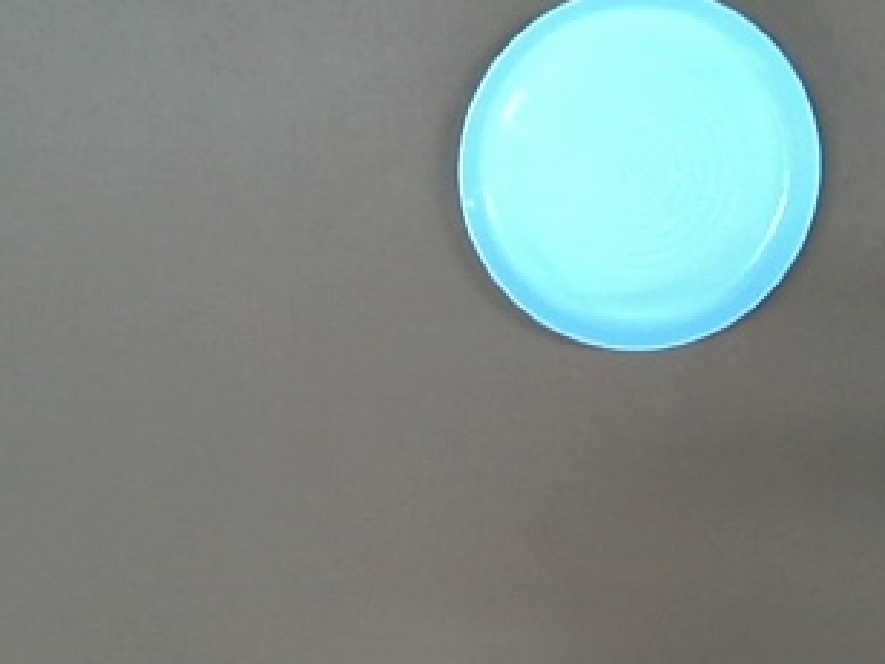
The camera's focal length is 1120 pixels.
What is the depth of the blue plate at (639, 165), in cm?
57.7
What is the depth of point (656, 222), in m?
0.589
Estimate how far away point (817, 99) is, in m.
0.580
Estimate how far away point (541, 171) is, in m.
0.586
